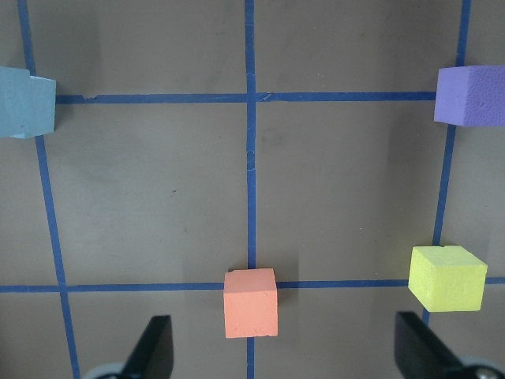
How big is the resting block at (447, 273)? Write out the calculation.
True size ≈ 7.9 cm
Edges: (447, 246), (447, 311)
Apparent size = 311 − 246 = 65 px
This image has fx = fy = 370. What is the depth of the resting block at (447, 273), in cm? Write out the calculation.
Distance from the camera = focal length × true size / apparent size = 370 × 7.9 / 65 = 45.0 cm
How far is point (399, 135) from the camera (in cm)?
43.4
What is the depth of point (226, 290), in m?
0.421
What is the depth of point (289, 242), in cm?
46.6
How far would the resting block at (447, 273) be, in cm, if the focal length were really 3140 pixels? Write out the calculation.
Distance from the camera = focal length × true size / apparent size = 3140 × 7.9 / 65 = 381.6 cm
